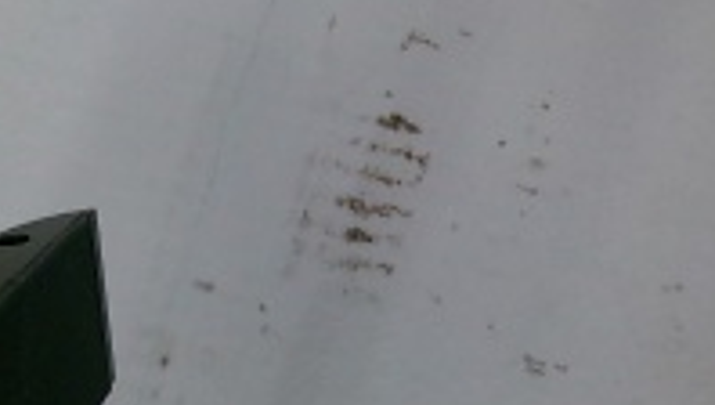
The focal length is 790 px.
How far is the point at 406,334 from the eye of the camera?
28.9cm

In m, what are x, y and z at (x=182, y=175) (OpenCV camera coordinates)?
(-0.067, -0.010, 0.300)

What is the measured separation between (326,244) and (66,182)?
10.3 cm

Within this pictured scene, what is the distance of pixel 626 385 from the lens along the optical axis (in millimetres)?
284

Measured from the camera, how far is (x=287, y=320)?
29.1 cm

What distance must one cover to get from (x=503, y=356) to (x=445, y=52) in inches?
4.59

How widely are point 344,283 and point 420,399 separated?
5.1 cm

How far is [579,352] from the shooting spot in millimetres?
286

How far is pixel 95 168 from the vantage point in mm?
302

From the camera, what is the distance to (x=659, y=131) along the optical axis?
296 mm

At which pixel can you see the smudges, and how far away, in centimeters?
(377,186), 29.7 centimeters

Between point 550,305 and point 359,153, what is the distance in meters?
0.091

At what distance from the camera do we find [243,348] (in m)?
0.290

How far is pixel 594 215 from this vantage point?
292 millimetres

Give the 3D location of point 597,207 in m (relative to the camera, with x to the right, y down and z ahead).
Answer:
(0.089, 0.002, 0.293)
